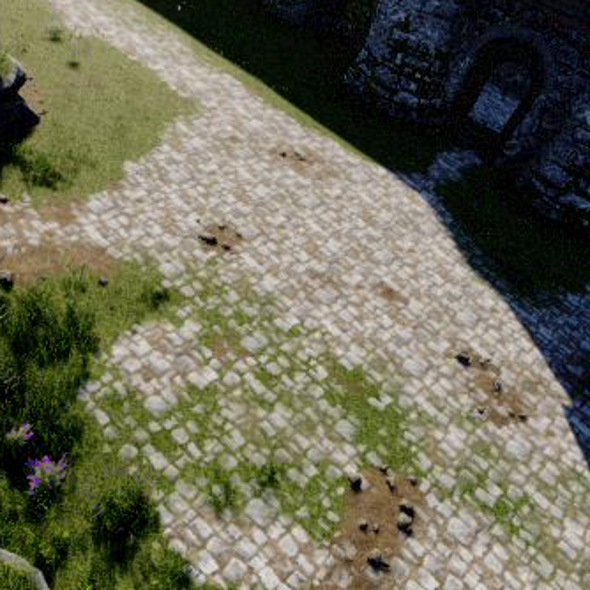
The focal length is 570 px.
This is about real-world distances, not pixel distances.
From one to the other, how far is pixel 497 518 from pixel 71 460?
8.19 metres

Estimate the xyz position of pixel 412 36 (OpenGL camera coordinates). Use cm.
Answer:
(411, 939, -2263)

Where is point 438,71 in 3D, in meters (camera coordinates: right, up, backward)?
(5.24, 8.33, -23.31)

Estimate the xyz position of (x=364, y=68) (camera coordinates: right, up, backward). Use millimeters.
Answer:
(2583, 8942, -24200)

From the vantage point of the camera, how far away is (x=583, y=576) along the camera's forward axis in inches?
431

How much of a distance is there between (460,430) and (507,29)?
15.4m

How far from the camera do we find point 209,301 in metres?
13.0

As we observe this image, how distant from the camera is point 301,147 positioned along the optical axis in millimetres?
19510

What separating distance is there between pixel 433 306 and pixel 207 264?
6.07m

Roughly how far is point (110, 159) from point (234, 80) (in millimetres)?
7750

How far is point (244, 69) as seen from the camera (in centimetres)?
2270

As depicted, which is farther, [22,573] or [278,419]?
[278,419]

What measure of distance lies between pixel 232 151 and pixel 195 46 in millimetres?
7472

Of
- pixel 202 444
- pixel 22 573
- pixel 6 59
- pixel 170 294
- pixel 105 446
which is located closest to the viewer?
pixel 22 573

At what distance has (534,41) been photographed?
21.3 meters

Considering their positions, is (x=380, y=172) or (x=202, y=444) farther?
(x=380, y=172)

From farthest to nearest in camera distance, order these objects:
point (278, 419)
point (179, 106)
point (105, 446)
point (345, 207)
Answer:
point (179, 106)
point (345, 207)
point (278, 419)
point (105, 446)

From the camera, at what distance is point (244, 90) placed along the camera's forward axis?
69.9 feet

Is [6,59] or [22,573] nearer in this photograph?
[22,573]

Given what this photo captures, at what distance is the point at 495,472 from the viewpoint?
12093 millimetres

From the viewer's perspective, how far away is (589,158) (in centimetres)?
2099

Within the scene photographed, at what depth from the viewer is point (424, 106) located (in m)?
24.0

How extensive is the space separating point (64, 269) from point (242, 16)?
62.4 feet
